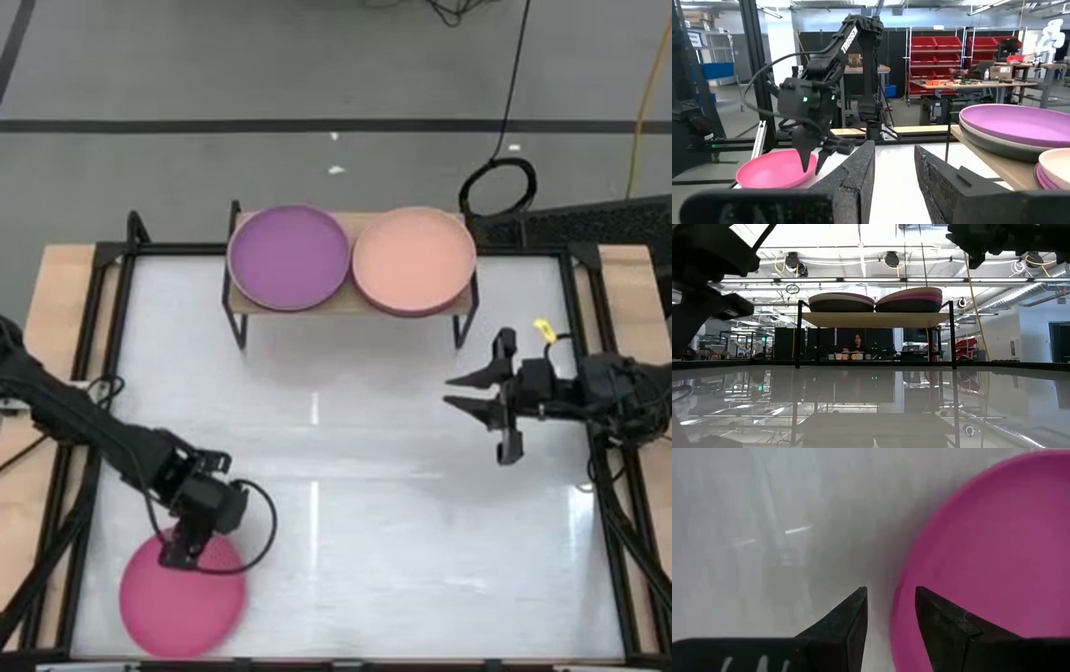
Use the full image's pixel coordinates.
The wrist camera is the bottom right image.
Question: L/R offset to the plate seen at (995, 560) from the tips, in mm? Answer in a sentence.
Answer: The lateral move that lines the hand up with the plate seen at (995, 560) is 84 millimeters to the right.

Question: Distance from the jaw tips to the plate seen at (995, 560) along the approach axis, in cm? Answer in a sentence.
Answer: Along where the gripper points, the separation between its tips and the plate seen at (995, 560) is 4.8 centimeters.

